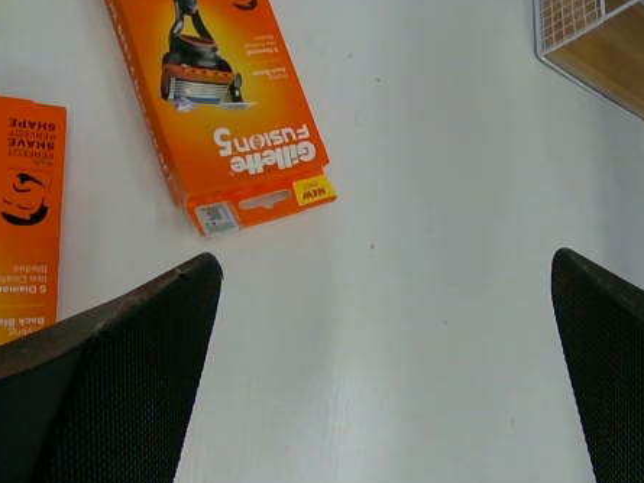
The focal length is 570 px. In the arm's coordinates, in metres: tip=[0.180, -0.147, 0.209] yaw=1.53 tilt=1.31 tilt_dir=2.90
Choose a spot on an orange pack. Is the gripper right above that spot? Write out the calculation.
Orange pack: pixel (238, 143)
Spot straight below the gripper: (153, 338)
Offset right in the image ≈ 0.025 m
Offset up in the image ≈ 0.113 m
Image right, in the arm's axes = (cos(yaw), sin(yaw)) = (cos(1.53), sin(1.53)) = (0.041, 0.999)
Image up, in the arm's axes = (-sin(yaw), cos(yaw)) = (-0.999, 0.041)
Move = offset right · image right + offset up · image up = 0.025 · (0.041, 0.999) + 0.113 · (-0.999, 0.041) = (-0.112, 0.030) m
Target = tip + move = (0.180, -0.147) + (-0.112, 0.030) = (0.068, -0.117) m
Distance to move = √((-0.112)² + 0.030²) = 0.116 m
Lined up (within 0.02 m)? 0.116 ≥ 0.02, so no
